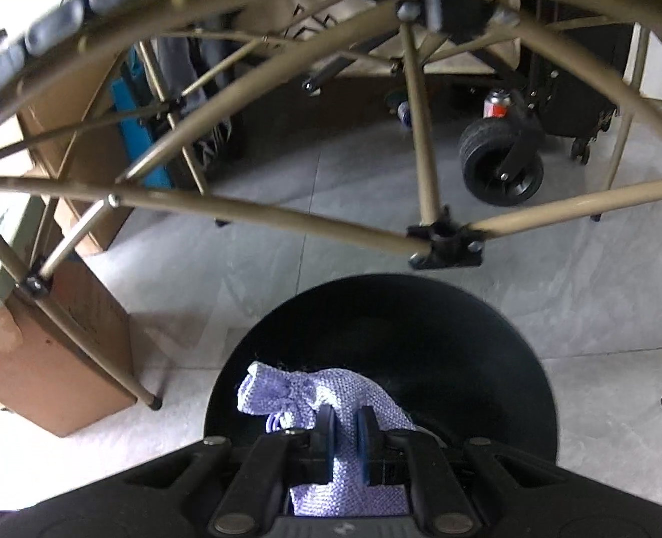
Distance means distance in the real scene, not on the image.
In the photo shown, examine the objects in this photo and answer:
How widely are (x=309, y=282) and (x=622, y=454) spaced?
0.578 meters

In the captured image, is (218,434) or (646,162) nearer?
(218,434)

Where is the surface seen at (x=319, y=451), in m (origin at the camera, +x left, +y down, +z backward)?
(0.003, 0.047, -0.088)

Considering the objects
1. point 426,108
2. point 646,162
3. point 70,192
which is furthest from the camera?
point 646,162

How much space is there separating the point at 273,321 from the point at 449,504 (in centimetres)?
21.6

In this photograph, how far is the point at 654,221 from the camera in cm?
62.9

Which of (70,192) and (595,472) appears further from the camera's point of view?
(595,472)

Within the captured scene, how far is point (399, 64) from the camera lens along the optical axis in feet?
1.612

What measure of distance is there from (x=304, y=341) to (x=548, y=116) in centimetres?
79.0

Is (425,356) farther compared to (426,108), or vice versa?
(425,356)

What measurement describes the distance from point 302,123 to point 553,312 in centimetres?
88.9

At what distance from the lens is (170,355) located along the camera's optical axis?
0.592 meters

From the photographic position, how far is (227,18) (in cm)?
49.1

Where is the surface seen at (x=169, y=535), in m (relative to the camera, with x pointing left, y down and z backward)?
(0.027, 0.041, -0.044)

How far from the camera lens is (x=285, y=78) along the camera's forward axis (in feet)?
0.540

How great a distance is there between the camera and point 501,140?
608 millimetres

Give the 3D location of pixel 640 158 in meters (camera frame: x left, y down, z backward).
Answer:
(-0.931, -0.390, -0.812)

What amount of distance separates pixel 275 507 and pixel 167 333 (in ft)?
2.108

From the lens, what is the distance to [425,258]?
228mm

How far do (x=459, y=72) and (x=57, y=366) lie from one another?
0.801 meters

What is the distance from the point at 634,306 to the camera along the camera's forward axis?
502 mm

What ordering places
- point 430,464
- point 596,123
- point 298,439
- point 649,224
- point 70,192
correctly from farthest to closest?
point 596,123 → point 649,224 → point 70,192 → point 298,439 → point 430,464

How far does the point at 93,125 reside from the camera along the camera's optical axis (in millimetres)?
390
